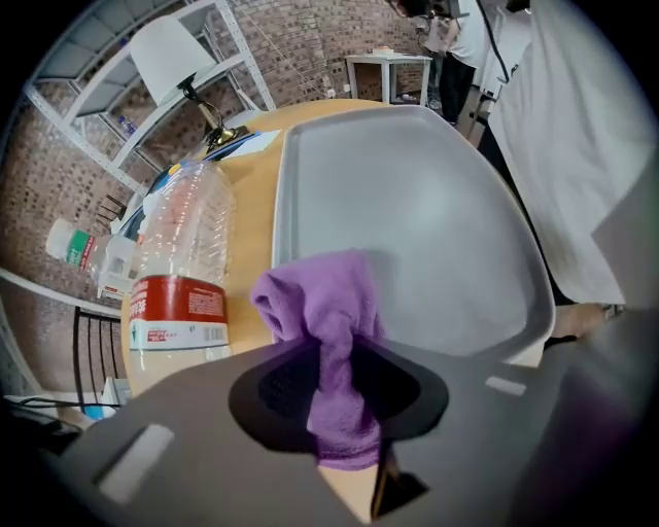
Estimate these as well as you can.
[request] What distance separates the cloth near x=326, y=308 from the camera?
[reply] 9.6 cm
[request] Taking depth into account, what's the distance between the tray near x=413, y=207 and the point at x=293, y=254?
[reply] 12.6 cm
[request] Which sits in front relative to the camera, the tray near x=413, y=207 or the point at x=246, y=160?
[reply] the tray near x=413, y=207
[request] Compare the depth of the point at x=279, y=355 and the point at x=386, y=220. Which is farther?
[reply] the point at x=386, y=220
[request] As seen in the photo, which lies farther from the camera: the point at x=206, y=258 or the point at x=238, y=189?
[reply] the point at x=238, y=189
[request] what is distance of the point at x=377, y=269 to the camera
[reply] 12.7 cm
